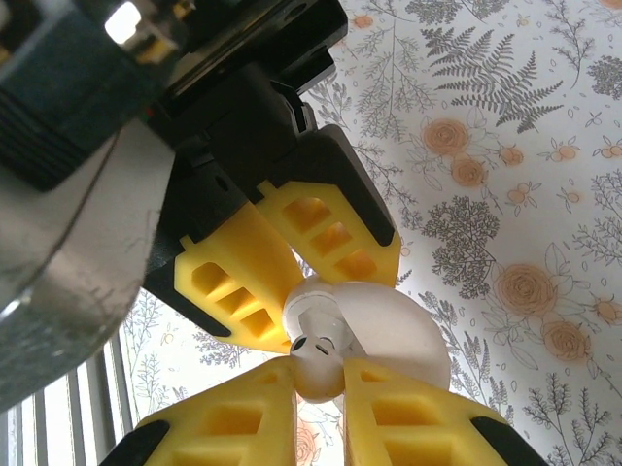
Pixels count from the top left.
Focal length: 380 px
the spot at [179, 98] distance from lens ... 8.5 cm
the case at pixel [326, 304] camera distance ... 10.7 cm
depth of the spot at [224, 390] ... 7.4 cm
closer one (the spot at [306, 190], the spot at [120, 242]) ... the spot at [120, 242]
straight-line distance the spot at [88, 78] to the case at pixel [326, 304] ... 8.7 cm
depth of the spot at [88, 78] ... 3.0 cm
